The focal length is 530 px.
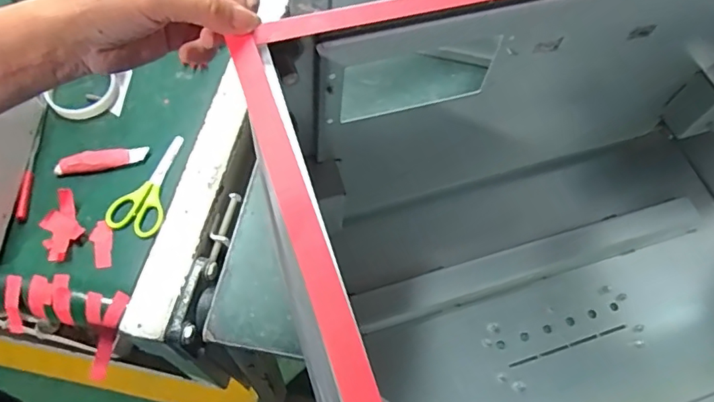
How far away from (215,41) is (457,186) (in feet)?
1.321

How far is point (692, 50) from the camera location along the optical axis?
20.42 inches

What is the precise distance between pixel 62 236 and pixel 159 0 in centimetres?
39.5

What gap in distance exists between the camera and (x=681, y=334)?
22.71 inches

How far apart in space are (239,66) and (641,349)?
50.8 centimetres

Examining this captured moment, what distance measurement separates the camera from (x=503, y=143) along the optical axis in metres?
0.566

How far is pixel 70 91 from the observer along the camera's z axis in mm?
669

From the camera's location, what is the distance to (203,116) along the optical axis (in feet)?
2.168

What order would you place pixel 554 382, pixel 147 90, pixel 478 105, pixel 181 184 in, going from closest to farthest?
pixel 478 105 < pixel 554 382 < pixel 181 184 < pixel 147 90

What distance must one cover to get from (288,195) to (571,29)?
0.278m

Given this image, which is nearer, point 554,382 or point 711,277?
point 554,382

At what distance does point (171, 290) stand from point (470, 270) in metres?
0.314

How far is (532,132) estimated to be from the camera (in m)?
0.562

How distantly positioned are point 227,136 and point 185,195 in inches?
3.50

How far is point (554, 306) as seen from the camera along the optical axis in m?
0.578

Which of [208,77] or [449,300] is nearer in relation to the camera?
[449,300]

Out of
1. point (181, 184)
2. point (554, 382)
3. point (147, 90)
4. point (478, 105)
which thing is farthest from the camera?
point (147, 90)

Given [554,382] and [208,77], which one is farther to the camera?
[208,77]

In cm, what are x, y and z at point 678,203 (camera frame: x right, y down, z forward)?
(38.4, 0.3, 63.5)

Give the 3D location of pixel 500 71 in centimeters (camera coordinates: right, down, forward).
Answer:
(11.7, -10.6, 43.5)

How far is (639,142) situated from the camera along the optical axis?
692 millimetres

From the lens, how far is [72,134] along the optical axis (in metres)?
0.655

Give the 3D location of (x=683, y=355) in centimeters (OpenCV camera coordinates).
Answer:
(34.5, 16.4, 56.2)
